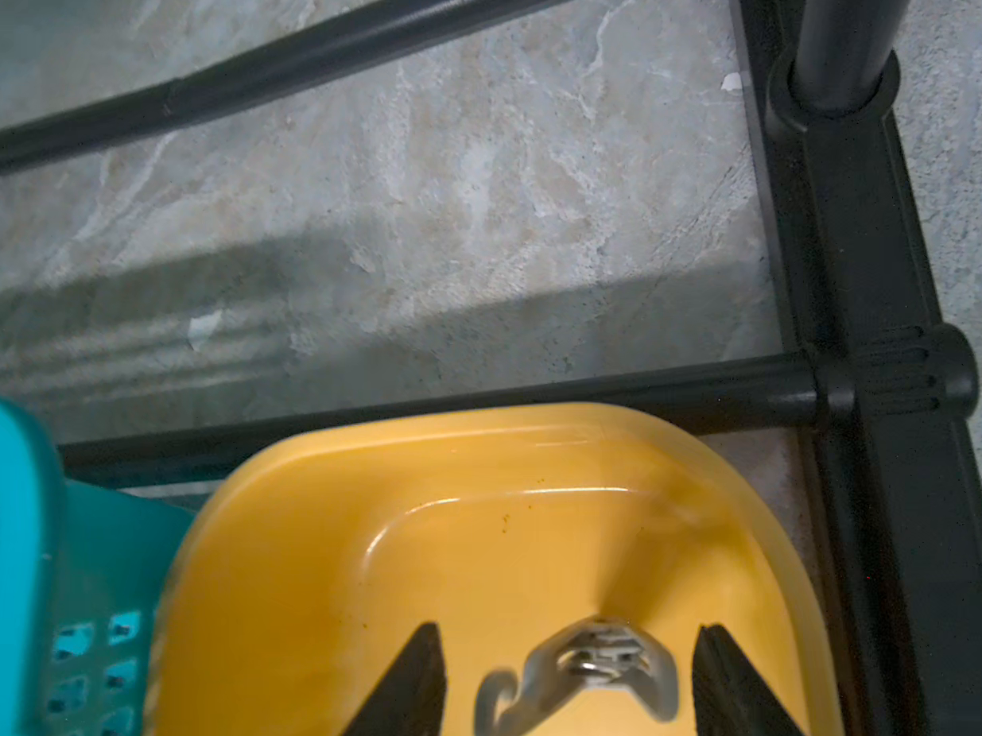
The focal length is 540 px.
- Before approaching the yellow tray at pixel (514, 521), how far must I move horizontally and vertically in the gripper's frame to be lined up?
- left: 1.8 centimetres / down: 4.2 centimetres
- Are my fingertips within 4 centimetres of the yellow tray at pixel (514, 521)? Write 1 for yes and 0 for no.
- 0
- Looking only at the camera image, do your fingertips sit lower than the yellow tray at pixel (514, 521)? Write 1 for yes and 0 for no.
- 1
